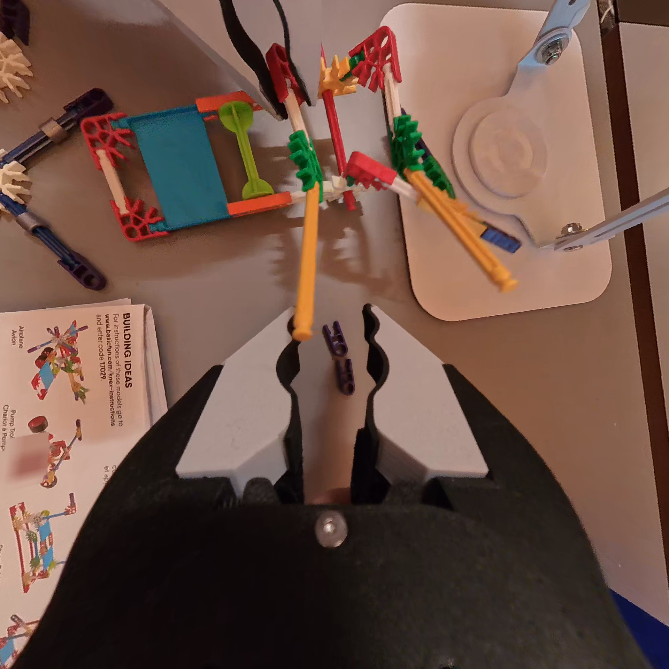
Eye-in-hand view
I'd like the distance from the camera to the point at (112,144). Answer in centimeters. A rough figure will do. 16cm
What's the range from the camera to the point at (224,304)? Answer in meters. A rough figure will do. 0.18m
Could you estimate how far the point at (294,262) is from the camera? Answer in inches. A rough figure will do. 7in
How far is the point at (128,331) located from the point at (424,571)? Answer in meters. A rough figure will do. 0.17m
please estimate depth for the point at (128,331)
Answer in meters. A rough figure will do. 0.15m
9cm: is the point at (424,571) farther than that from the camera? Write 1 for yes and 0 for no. 0
